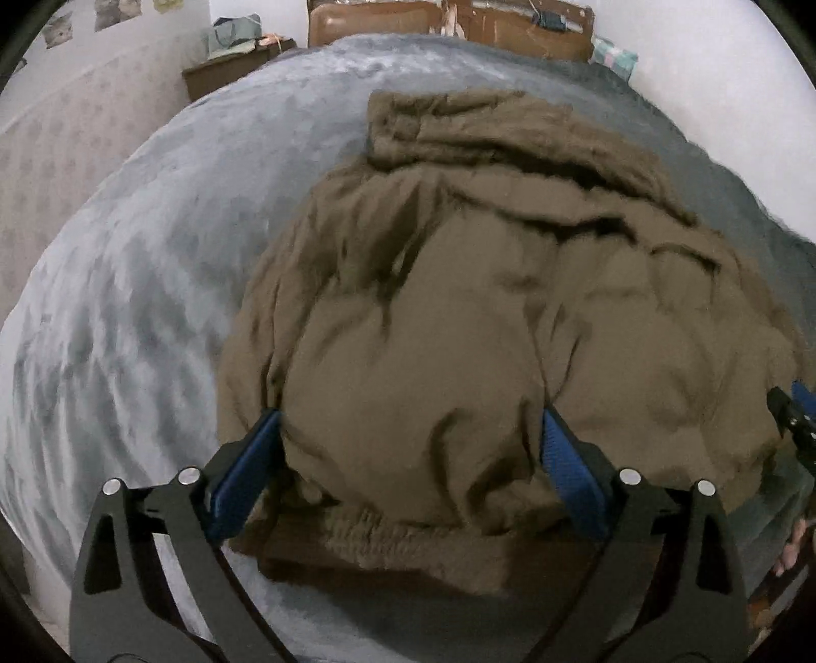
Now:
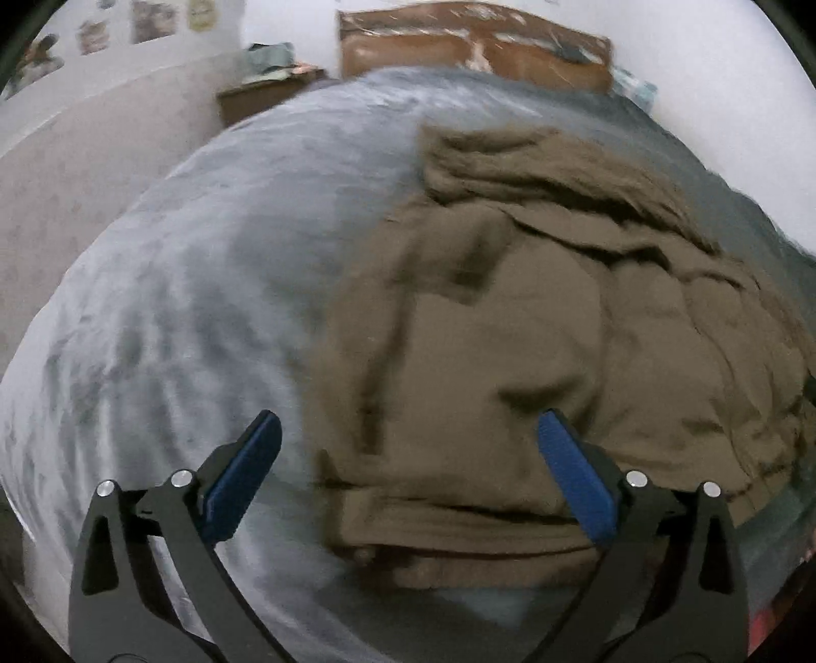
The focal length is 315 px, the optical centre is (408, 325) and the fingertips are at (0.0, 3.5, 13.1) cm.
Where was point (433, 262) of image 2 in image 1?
[347, 240]
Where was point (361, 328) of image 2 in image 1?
[268, 313]
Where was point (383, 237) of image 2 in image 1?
[304, 211]
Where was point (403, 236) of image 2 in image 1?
[324, 209]
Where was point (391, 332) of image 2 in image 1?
[299, 317]
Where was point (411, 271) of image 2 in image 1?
[324, 247]
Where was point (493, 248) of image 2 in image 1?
[420, 220]
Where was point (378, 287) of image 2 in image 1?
[288, 267]
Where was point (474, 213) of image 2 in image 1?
[406, 180]
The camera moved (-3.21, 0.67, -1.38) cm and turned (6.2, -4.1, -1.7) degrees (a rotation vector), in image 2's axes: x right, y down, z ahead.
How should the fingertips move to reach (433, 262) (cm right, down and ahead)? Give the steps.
Same point in image 1: (347, 240)
Lens distortion: small
Without the rotation = (347, 240) rotated by (-6.2, 4.1, 1.7) degrees = (373, 275)
Shift in x = 373 - 433 = -60 px
Pixels from centre = 373 - 408 = -35 px
Depth = (focal length · move right - pixels from centre · move ahead) / shift = (315 · (-3.21) - (-35) · (-1.38)) / (-60) = (-1011.15 - 48.3) / (-60) = -1059.45 / (-60) = 17.7 cm
Right of the camera = (x - centre x) · depth / focal length = (433 - 408) · 17.7 / 315 = 1.4 cm
Down from the camera = (y - centre y) · depth / focal length = (262 - 325) · 17.7 / 315 = -3.5 cm
Offset = (right, down, depth) - fingertips = (1.4, -3.5, 17.7) - (0.0, 3.5, 13.1) = (1.4, -7.0, 4.6) cm
Between the fingers? no
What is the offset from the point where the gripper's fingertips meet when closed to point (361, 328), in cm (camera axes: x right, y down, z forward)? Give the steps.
Same point in image 1: (268, 313)
Lens distortion: too large to triangulate
Depth by eye ≈ 16.0 cm
Right of the camera = (x - centre x) · depth / focal length = (361 - 408) · 16.0 / 315 = -2.4 cm
Down from the camera = (y - centre y) · depth / focal length = (328 - 325) · 16.0 / 315 = 0.2 cm
Offset = (right, down, depth) - fingertips = (-2.4, 0.2, 16.0) - (0.0, 3.5, 13.1) = (-2.4, -3.3, 2.9) cm
Between the fingers? no
